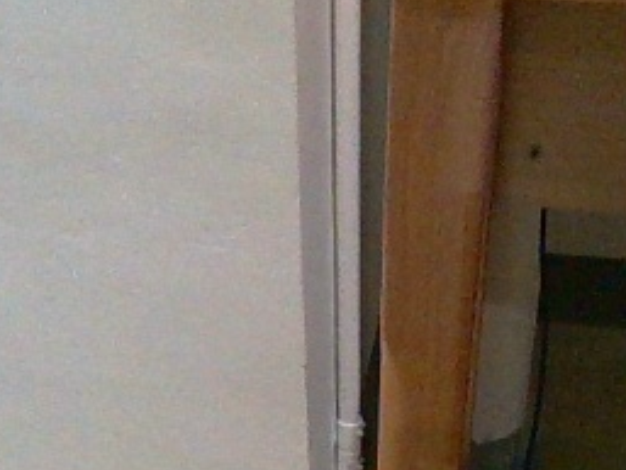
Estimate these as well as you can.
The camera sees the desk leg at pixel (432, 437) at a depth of 42 cm.
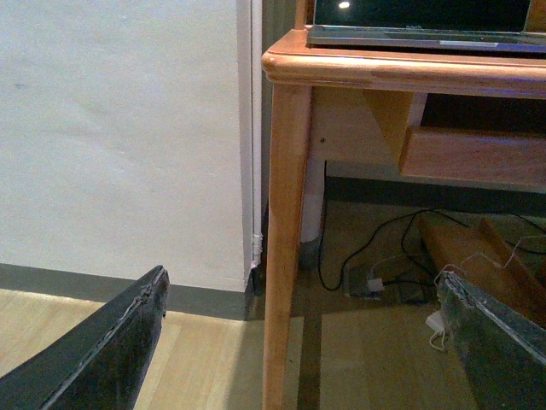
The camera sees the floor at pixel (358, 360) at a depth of 88 cm.
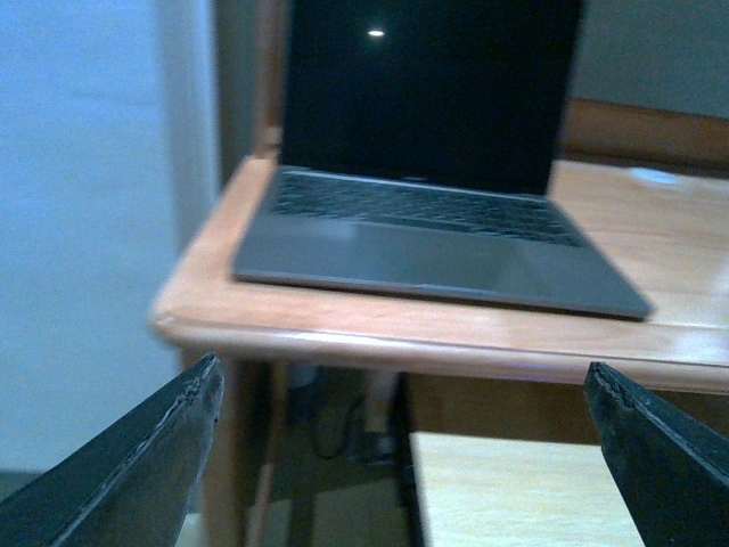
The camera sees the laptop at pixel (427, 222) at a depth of 40 cm.
